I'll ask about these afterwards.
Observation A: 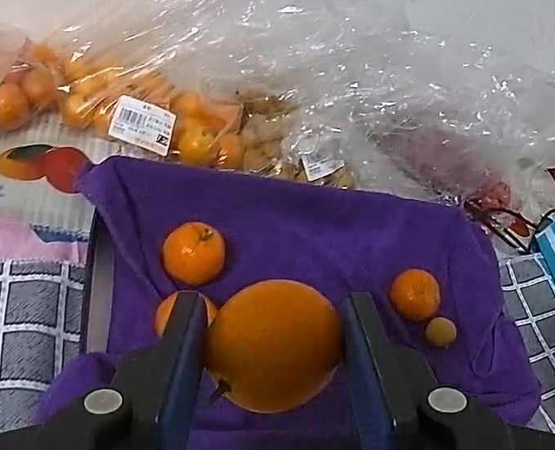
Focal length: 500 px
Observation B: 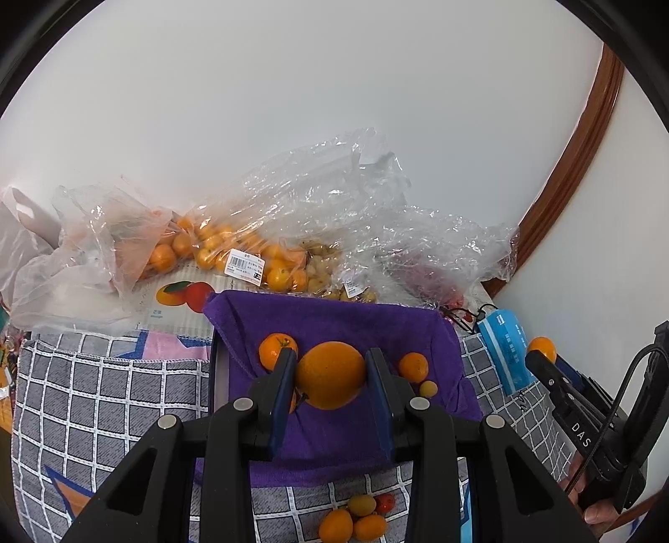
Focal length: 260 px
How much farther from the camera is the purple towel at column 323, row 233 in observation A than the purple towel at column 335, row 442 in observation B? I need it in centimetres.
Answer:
18.0 centimetres
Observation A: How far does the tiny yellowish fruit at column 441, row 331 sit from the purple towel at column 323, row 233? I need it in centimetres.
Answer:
12.7 centimetres
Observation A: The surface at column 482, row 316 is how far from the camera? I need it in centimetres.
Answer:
39.6 centimetres
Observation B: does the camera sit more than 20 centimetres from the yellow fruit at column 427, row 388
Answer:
Yes
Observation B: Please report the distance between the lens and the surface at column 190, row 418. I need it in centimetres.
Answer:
20.4 centimetres
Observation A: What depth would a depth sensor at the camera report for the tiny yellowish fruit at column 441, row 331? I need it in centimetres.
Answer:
37.6 centimetres
